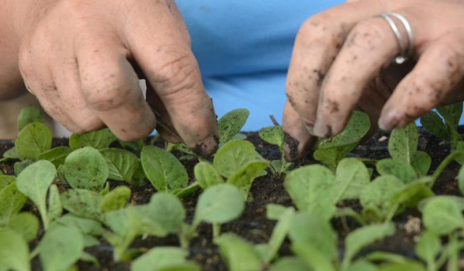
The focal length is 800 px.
farther target (point (396, 166), point (156, 21)) = Point (156, 21).
sensor-to-silver ring at pixel (399, 36) distance = 32.4 centimeters.
lens-to-point (418, 84) distance = 31.4 centimeters.
camera-to-point (232, 201) distance = 27.4 centimeters.
distance point (418, 84) to the silver ring at pixel (399, 36) = 2.3 centimeters.
